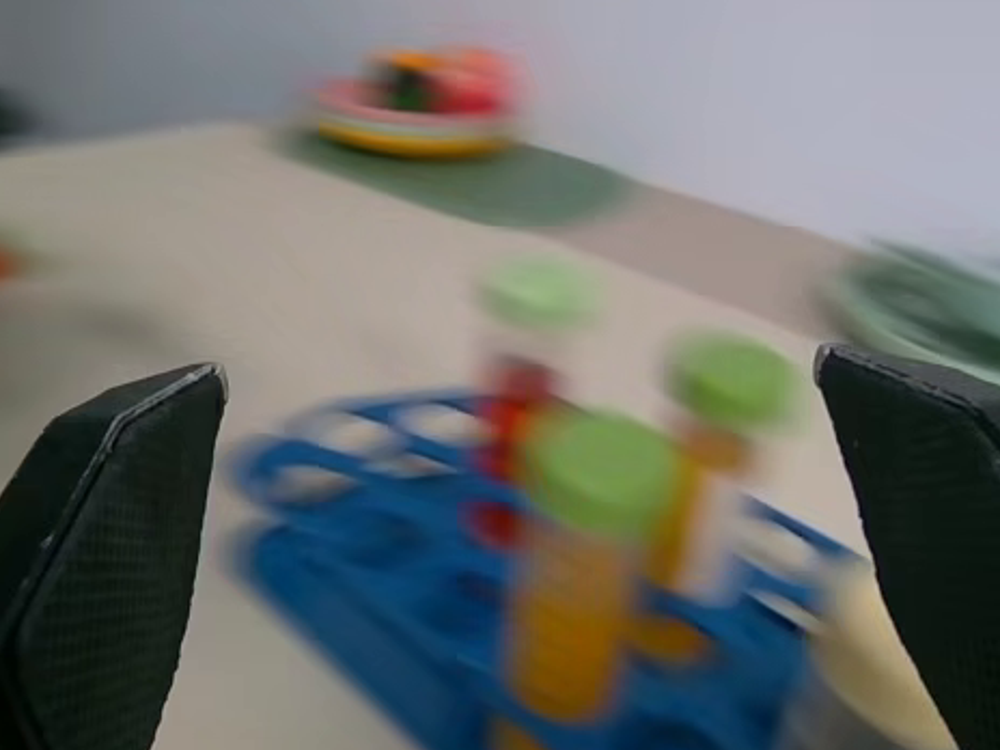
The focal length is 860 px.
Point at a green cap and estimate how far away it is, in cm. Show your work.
Position in the image: (602, 470)
Opposite edges: (524, 461), (674, 483)
Span in pixels = √((674 − 524)² + (483 − 461)²) = 152 px
Real span ≈ 3.3 cm
Depth = focal length × real span ÷ span in pixels = 860 × 3.3 ÷ 152 = 18.7 cm
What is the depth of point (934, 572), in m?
0.08
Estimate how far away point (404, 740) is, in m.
0.26
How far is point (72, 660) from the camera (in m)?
0.06
